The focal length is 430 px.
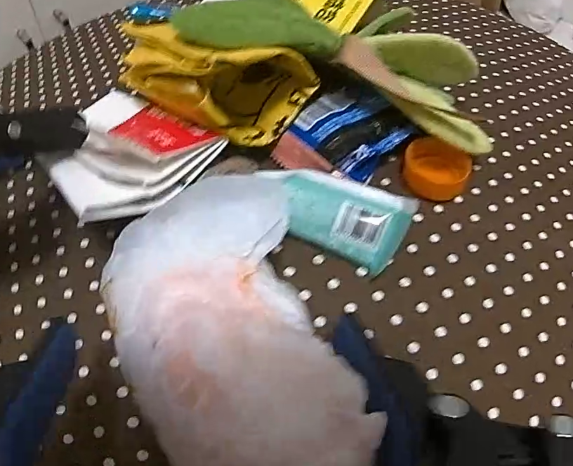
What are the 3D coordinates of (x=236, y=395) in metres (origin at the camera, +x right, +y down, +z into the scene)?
(-0.009, 0.032, 0.082)

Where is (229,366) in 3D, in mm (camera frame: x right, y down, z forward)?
(-11, 28, 86)

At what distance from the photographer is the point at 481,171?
19.3 cm

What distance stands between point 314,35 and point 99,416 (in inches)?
6.52

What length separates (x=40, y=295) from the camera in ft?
0.504

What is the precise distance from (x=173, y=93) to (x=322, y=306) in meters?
0.110

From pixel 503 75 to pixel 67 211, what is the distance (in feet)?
0.895

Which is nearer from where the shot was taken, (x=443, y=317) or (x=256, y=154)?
(x=443, y=317)

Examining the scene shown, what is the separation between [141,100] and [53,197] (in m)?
0.066

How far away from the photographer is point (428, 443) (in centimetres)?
7.5

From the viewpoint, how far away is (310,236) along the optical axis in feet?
0.541

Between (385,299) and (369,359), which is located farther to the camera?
(385,299)

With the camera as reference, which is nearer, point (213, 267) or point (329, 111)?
point (213, 267)

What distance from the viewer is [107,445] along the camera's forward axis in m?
0.119

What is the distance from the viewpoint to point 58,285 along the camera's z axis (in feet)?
0.515

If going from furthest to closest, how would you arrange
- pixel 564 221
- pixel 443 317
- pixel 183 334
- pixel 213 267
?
pixel 564 221
pixel 443 317
pixel 213 267
pixel 183 334

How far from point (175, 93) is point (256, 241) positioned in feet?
0.295

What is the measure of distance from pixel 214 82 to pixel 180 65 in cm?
1.6

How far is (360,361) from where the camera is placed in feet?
0.328

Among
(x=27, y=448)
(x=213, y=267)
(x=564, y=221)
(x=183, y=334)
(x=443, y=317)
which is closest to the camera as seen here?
(x=27, y=448)

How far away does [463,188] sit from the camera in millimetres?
179

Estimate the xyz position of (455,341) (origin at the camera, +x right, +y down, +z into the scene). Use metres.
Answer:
(0.061, 0.038, 0.142)

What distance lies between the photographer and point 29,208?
0.607 feet
